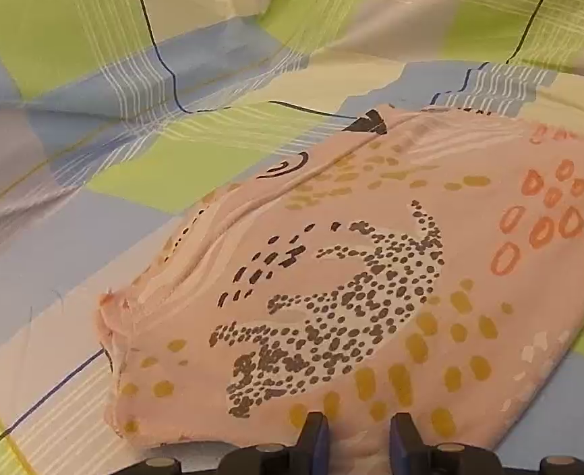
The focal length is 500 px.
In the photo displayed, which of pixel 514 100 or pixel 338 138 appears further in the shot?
pixel 514 100

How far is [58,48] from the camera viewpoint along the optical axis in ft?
1.373

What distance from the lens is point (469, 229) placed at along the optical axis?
21.6 cm

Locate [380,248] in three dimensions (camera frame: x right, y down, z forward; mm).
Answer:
(38, 5, 214)

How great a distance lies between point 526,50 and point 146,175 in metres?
0.391

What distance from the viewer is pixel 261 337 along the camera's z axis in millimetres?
190

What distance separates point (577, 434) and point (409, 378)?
63 mm

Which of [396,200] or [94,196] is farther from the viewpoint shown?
[94,196]

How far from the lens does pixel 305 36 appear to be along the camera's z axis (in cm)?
60.4

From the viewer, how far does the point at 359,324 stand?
18.4cm

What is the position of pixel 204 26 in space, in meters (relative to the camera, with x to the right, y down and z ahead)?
(-0.109, -0.252, 0.556)

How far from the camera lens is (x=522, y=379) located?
0.157 metres

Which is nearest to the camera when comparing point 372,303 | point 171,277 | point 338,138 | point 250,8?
point 372,303

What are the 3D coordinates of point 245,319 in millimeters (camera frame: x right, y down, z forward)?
(-19, 32, 199)

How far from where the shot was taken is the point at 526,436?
14.6cm

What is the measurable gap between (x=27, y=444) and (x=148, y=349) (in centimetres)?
7.8

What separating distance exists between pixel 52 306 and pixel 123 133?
252 mm

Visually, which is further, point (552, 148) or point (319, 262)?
point (552, 148)

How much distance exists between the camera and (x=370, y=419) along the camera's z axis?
149 millimetres

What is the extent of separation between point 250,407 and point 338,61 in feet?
1.598

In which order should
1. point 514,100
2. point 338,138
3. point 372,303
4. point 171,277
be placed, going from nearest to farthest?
point 372,303 → point 171,277 → point 338,138 → point 514,100

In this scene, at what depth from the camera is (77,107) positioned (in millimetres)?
443

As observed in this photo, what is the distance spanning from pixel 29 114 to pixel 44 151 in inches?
1.52
